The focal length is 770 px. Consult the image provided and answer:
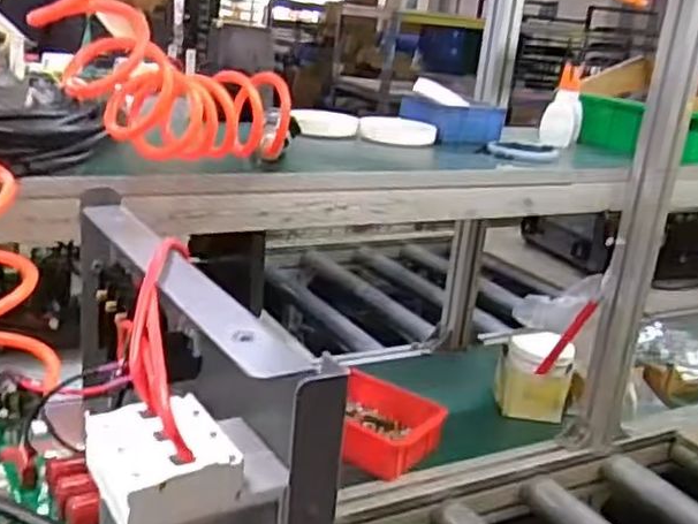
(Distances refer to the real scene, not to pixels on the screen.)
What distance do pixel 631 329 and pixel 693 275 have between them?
3.535 feet

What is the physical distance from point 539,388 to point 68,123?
746 mm

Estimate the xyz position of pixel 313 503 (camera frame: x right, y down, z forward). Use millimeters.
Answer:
(-12, 82, 261)

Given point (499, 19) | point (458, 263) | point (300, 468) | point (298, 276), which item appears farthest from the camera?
point (298, 276)

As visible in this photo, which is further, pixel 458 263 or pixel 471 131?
pixel 458 263

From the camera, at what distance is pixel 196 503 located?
0.874 ft

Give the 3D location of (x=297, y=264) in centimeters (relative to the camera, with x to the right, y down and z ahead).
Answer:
(-12.9, 0.6, 191.9)

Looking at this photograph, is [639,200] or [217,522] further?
[639,200]

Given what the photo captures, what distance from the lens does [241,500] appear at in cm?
27.8

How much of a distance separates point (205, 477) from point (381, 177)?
583 mm

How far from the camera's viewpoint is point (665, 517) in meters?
1.049

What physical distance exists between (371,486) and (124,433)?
0.689m

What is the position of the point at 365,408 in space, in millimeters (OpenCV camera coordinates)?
(24, 208, 1091)

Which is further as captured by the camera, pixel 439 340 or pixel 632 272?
pixel 439 340

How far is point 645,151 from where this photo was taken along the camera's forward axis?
977 mm

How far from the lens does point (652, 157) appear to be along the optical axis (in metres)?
0.973

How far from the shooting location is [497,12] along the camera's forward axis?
1.192 m

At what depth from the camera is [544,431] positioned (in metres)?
1.142

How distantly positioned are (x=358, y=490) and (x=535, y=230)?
122.9 centimetres

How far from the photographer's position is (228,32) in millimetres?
1415

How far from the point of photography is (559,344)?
112.2cm

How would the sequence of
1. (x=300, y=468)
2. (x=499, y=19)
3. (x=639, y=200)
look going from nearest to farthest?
(x=300, y=468) → (x=639, y=200) → (x=499, y=19)
